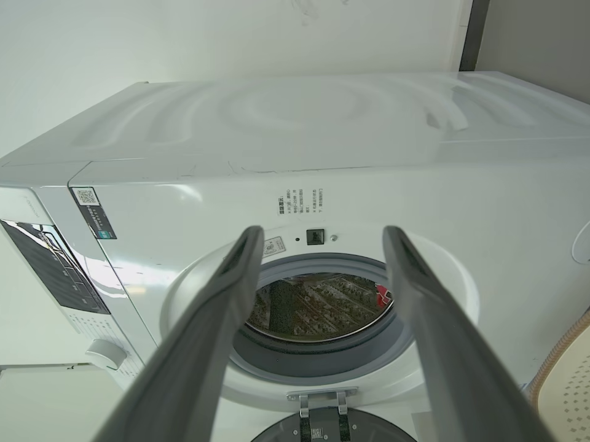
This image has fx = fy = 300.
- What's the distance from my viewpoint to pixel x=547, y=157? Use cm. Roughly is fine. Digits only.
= 31
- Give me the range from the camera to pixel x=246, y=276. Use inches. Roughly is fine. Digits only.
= 4
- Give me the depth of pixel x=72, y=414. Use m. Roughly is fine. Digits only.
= 1.35
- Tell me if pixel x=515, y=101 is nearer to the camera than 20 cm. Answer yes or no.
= No.
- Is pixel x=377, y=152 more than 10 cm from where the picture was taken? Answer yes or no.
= Yes.
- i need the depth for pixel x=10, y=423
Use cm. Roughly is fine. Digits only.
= 134
